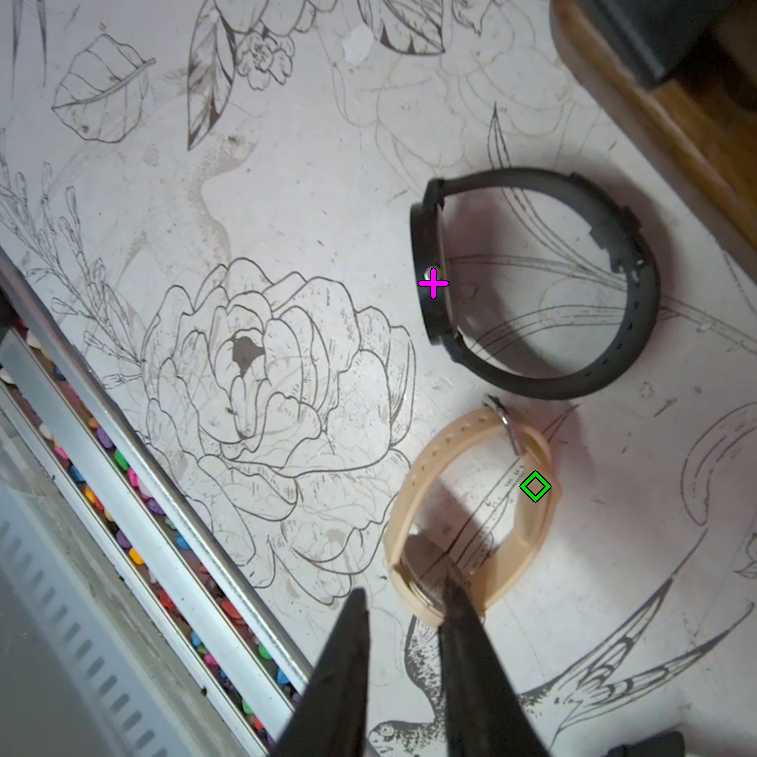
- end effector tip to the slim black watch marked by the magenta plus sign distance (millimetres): 74
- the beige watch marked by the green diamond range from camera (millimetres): 139
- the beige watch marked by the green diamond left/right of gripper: right
